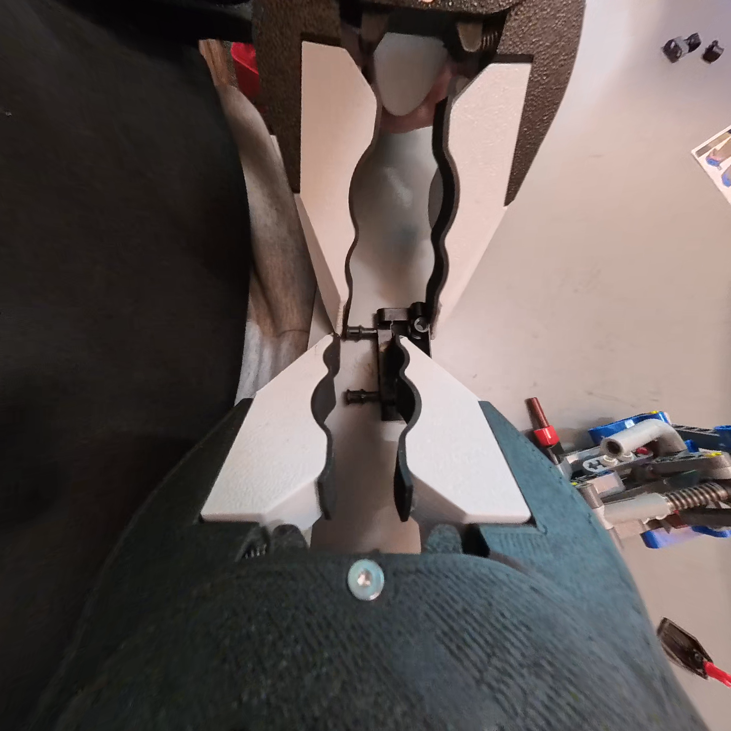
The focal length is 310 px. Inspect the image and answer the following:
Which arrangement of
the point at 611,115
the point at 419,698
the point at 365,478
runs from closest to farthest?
the point at 419,698
the point at 365,478
the point at 611,115

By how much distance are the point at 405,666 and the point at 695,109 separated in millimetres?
379

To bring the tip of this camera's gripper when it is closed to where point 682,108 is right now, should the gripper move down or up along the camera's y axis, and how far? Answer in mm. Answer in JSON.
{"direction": "up", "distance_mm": 174}

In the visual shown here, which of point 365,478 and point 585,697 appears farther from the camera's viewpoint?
point 365,478

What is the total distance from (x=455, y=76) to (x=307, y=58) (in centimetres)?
5.9

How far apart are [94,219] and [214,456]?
0.342ft

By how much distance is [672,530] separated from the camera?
0.136m

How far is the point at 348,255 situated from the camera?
0.127 meters

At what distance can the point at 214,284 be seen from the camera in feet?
0.489

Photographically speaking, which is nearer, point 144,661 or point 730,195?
point 144,661

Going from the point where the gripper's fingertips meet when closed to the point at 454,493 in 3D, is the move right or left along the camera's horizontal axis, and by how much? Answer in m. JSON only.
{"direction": "right", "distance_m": 0.019}

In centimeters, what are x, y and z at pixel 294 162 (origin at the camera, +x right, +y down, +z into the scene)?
(-2.5, -7.1, 10.6)

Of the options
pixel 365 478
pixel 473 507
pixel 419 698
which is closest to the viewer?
pixel 419 698

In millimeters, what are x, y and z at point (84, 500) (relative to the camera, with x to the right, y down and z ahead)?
(-98, 47, 107)

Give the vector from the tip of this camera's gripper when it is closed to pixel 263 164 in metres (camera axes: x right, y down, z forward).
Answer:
(-0.074, -0.131, 0.069)

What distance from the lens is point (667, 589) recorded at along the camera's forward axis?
159mm

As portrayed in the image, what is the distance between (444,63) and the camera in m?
0.113

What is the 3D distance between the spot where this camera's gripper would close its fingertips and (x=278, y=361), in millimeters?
67

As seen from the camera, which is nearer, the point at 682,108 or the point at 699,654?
the point at 699,654

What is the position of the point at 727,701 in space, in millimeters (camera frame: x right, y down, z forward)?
(181, 168, 154)

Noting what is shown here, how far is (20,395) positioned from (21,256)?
4.4 cm

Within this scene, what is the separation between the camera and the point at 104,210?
0.115 meters

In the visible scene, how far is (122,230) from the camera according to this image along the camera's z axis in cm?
11.8

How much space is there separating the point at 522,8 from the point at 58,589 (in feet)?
0.770

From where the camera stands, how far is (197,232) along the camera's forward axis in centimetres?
14.4

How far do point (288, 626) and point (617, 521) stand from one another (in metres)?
0.133

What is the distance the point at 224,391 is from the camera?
0.499ft
